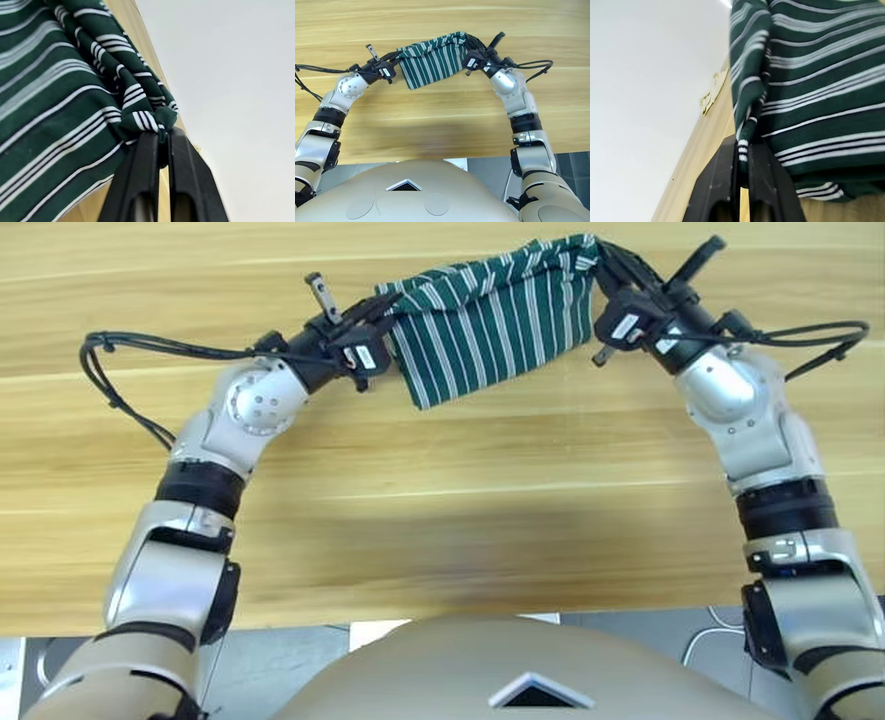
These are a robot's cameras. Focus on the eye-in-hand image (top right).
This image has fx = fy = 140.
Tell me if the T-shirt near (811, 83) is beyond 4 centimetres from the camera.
yep
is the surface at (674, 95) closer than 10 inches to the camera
nope
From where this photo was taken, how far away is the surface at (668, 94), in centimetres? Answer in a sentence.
The range from the camera to the surface at (668, 94) is 60.3 centimetres.
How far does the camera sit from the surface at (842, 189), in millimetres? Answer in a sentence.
The surface at (842, 189) appears at a camera distance of 79 millimetres.
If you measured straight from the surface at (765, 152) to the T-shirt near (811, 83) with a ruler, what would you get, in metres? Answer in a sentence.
The actual distance between the surface at (765, 152) and the T-shirt near (811, 83) is close to 0.059 metres.
